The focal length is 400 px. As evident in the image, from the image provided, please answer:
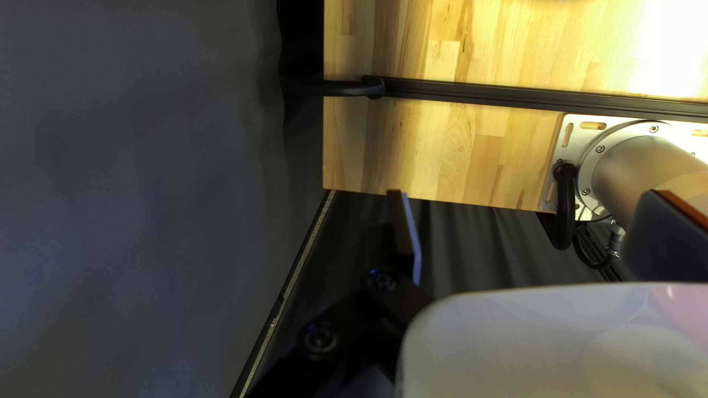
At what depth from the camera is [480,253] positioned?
695 mm

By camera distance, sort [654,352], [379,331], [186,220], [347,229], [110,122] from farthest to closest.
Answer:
[347,229], [186,220], [110,122], [379,331], [654,352]

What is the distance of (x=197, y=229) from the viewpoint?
43.3cm

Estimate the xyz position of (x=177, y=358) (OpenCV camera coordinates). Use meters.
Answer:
(-0.187, 0.169, 0.418)

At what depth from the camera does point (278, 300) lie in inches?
26.69

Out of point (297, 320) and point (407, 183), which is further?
point (297, 320)

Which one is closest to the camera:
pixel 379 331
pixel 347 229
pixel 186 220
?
pixel 379 331

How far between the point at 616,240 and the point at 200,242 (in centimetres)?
49.1

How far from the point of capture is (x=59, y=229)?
0.892 ft

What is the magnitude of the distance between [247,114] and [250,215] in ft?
0.450

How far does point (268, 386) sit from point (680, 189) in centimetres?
39.1

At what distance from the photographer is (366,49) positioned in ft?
1.521

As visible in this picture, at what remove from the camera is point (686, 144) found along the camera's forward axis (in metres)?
0.424

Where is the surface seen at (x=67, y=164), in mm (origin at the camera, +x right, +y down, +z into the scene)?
(-196, -24, 274)

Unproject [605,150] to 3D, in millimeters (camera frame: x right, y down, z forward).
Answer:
(287, -55, 455)

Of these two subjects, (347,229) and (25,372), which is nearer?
(25,372)

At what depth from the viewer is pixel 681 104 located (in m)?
0.434

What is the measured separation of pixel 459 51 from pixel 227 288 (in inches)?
15.81

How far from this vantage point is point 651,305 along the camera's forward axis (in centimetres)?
7.4

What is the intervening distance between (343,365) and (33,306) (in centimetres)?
26.8

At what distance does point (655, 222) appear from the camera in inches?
5.24

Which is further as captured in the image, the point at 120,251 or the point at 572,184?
the point at 572,184
